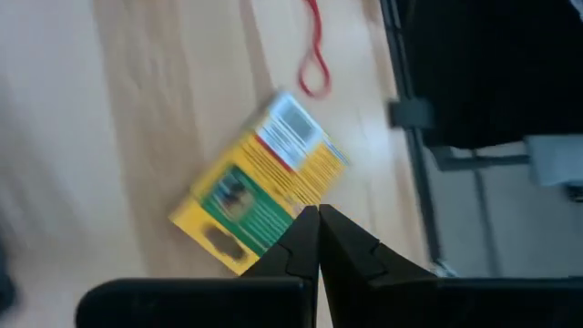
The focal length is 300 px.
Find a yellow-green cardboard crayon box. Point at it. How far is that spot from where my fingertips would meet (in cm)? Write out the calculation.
Where the fingertips would meet: pixel (320, 218), depth ≈ 11.0 cm
Yellow-green cardboard crayon box: pixel (271, 177), depth ≈ 19.5 cm
Forward = object depth - fingertip depth = 19.5 - 11.0 = 8.5 cm
Right of the fingertips ≈ -2.4 cm
Down from the fingertips ≈ -1.2 cm
Total distance = √(forward² + right² + down²) = √(8.5² + (-2.4)² + (-1.2)²) = 8.9 cm
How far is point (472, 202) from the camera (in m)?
1.736
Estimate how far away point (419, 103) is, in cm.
27.5
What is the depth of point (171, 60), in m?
0.183
